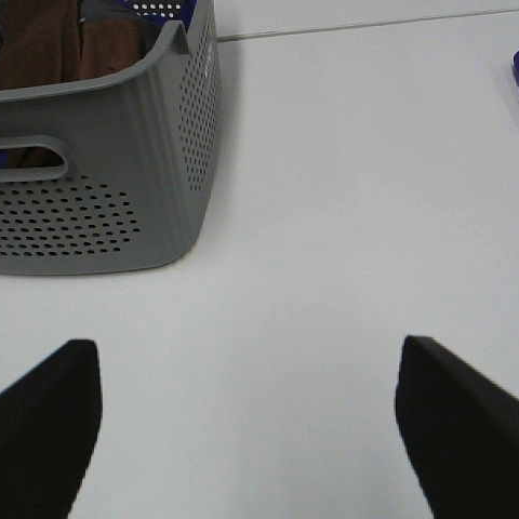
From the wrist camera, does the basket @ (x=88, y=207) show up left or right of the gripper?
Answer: left
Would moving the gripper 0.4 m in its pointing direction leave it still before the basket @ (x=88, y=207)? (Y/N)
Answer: N
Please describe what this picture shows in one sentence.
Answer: The picture shows a grey perforated plastic basket holding brown and dark fabric on a white surface, with two black gripper fingers in the foreground and part of a small blue object at the right edge.
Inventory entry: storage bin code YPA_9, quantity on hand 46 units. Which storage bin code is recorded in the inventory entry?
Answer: The recorded storage bin code is YPA_9.
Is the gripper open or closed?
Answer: The gripper is open.
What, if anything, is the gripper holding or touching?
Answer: Nothing at all.
